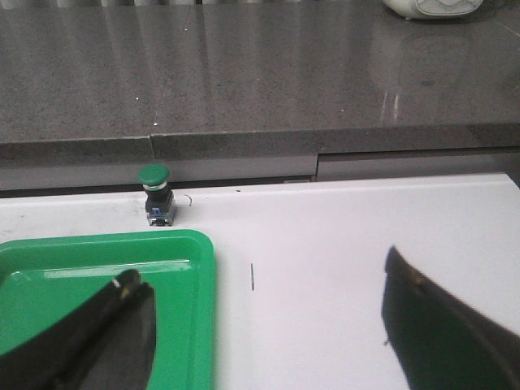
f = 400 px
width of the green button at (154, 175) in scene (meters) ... 0.037
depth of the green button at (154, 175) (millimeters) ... 491
